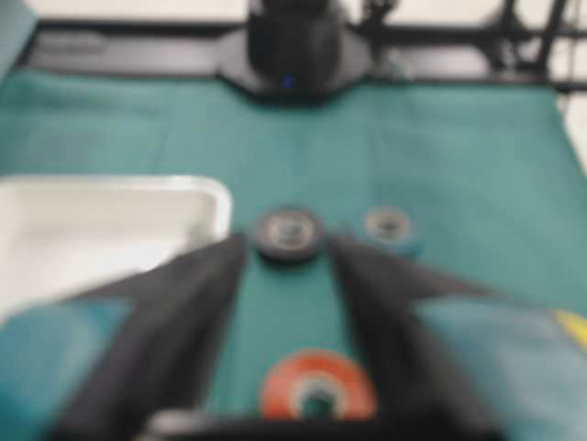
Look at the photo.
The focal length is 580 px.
[INFO] closest between the point at (520, 286) and the point at (292, 241): the point at (520, 286)
[INFO] the point at (533, 20) distance from viewpoint: 88.6 centimeters
[INFO] proximity winner the point at (305, 410) vs the point at (79, 214): the point at (305, 410)
[INFO] measured distance the point at (305, 410) to the point at (71, 111): 48.2 centimeters
[INFO] the point at (71, 111) depth from viewpoint: 70.6 centimeters
[INFO] real distance the point at (292, 241) to the point at (533, 20): 61.1 centimeters
